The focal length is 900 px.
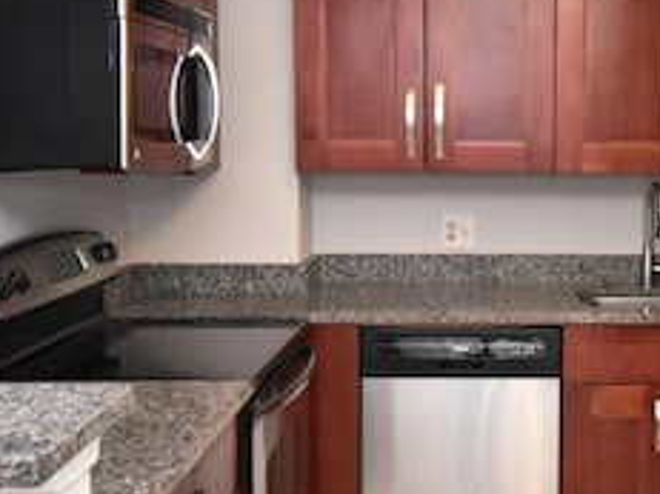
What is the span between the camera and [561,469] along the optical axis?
2.74m

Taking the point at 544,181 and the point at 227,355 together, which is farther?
the point at 544,181

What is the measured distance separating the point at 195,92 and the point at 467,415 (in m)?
1.24

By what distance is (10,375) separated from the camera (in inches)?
86.1

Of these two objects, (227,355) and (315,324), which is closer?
(227,355)

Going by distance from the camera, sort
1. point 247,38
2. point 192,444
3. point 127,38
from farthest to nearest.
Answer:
point 247,38 → point 127,38 → point 192,444

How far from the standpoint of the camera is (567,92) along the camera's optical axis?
2.88 metres

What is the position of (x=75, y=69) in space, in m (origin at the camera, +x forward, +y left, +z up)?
(2.10, 0.54, 0.39)

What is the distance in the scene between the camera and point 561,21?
2.86 m

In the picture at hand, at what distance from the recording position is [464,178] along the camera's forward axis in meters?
3.24

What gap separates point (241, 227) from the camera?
3160 mm

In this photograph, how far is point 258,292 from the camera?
316 cm

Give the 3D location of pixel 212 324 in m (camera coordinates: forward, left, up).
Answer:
(2.84, 0.34, -0.23)

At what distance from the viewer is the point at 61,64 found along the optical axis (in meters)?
2.10

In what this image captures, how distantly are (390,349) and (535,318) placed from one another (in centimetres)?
46

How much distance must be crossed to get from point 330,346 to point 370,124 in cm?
76

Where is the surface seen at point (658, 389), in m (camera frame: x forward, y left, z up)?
(2.66, -1.02, -0.45)

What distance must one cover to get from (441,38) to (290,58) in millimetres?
527

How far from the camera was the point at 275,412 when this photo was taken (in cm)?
236

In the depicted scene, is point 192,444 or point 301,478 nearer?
point 192,444

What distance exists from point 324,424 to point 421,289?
65cm

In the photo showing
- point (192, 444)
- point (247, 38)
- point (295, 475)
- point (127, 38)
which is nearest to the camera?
point (192, 444)

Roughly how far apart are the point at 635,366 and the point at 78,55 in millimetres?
1781
